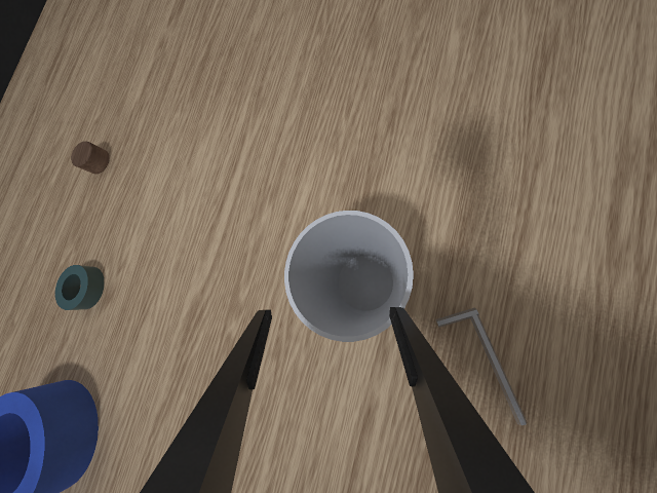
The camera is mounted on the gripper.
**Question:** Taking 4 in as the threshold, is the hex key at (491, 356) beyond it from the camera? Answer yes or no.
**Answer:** yes

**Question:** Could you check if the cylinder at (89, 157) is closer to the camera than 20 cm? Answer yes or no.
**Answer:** no

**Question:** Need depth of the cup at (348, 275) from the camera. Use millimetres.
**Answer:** about 255 mm

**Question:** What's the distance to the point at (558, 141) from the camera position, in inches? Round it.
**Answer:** about 9 in

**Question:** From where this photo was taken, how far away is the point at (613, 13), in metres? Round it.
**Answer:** about 0.24 m

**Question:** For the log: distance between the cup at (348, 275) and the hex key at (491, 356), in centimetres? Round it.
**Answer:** about 13 cm

